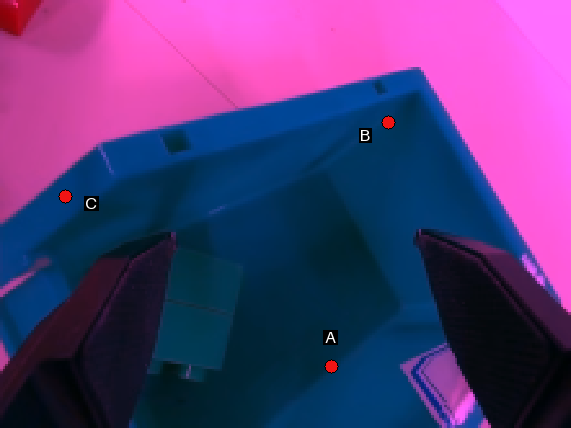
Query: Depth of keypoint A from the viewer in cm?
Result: 18.6 cm
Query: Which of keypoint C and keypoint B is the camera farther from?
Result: keypoint B
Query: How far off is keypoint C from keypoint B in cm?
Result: 14.1 cm
